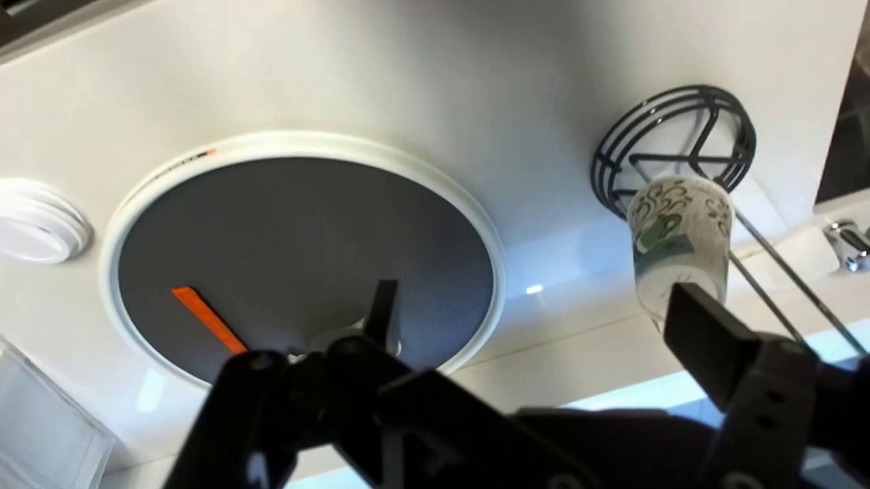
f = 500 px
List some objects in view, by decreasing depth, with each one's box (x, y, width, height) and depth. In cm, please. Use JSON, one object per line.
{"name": "clear plastic container", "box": [0, 337, 115, 152], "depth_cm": 65.5}
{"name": "orange strip", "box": [172, 287, 75, 67], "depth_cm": 55.6}
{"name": "black wire rack", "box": [590, 85, 277, 270], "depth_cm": 51.5}
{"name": "white plastic lid", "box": [0, 179, 90, 85], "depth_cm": 46.7}
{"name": "patterned paper cup", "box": [628, 176, 105, 152], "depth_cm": 38.0}

